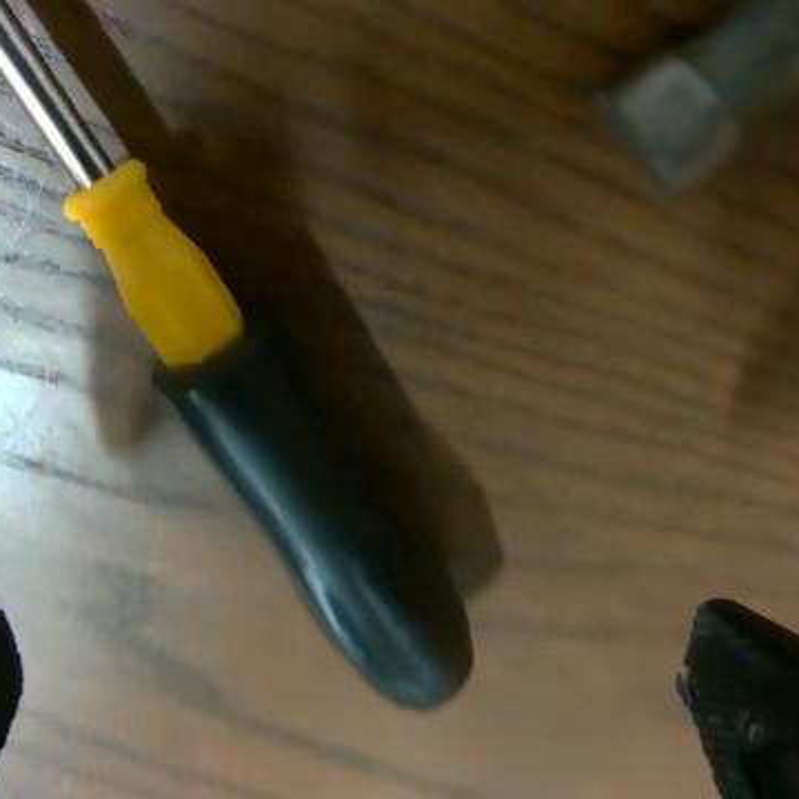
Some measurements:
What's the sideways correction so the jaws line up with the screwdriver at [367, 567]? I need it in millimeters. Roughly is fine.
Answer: right: 4 mm
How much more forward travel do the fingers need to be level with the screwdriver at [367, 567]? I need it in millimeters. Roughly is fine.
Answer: 15 mm
